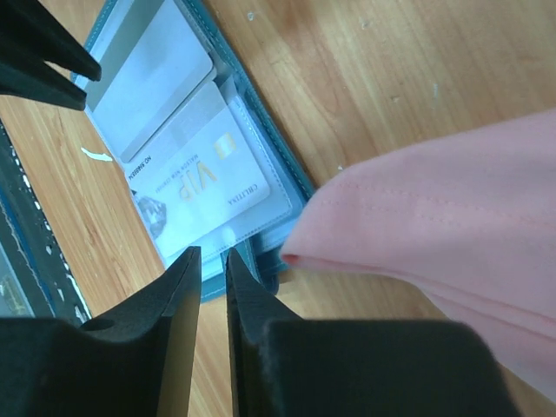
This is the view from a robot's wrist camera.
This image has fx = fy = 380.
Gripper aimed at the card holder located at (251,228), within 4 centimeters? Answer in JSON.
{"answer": true}

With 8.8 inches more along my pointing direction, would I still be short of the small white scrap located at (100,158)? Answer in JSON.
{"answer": false}

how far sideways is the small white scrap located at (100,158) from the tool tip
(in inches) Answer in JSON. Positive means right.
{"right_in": -3.0}

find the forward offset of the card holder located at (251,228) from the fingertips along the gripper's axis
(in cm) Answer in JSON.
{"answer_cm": 1.5}

